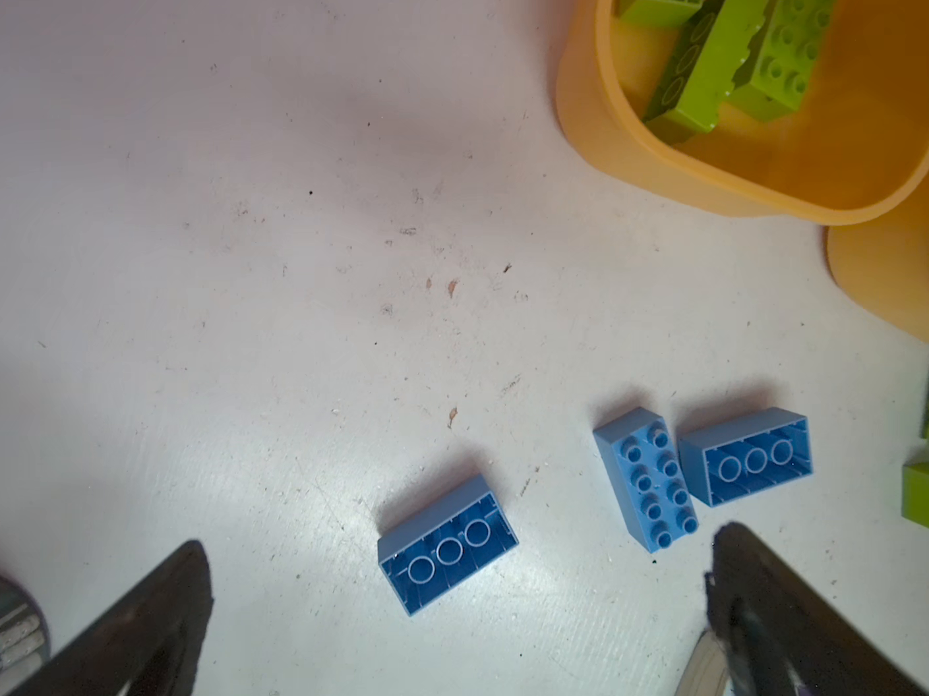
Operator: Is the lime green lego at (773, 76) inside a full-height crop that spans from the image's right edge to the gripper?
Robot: yes
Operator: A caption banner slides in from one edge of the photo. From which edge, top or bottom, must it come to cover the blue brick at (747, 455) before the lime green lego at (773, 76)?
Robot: bottom
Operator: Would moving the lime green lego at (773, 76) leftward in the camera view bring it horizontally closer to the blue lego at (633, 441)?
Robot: yes
